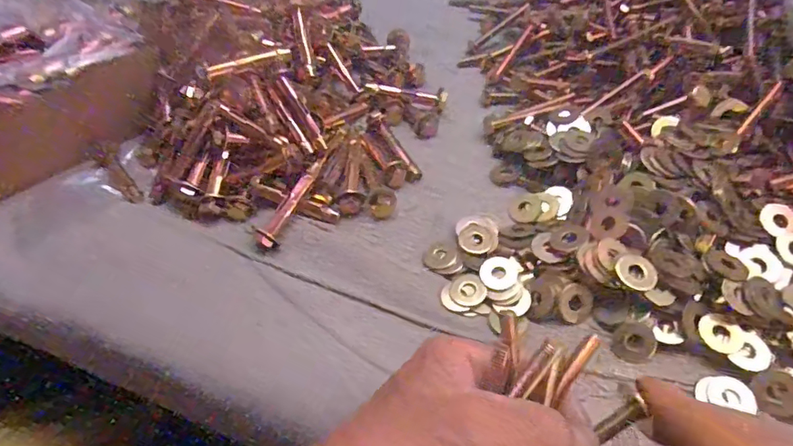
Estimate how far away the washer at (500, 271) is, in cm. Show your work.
Edges: (479, 270), (522, 270)
Real size ≈ 2.5 cm
Apparent size = 522 − 479 = 43 px
Focal length ≈ 500 px
Distance from the camera = focal length × real size / apparent size = 500 × 2.5 / 43 = 29.1 cm
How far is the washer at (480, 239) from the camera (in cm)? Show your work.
Edges: (457, 238), (498, 238)
Real size ≈ 2.5 cm
Apparent size = 498 − 457 = 41 px
Distance from the camera = focal length × real size / apparent size = 500 × 2.5 / 41 = 30.5 cm
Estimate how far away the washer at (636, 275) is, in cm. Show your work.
Edges: (615, 272), (657, 272)
Real size ≈ 2.2 cm
Apparent size = 657 − 615 = 42 px
Distance from the camera = focal length × real size / apparent size = 500 × 2.2 / 42 = 26.2 cm
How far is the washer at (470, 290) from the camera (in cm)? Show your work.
Edges: (448, 290), (487, 290)
Real size ≈ 2.2 cm
Apparent size = 487 − 448 = 39 px
Distance from the camera = focal length × real size / apparent size = 500 × 2.2 / 39 = 28.2 cm
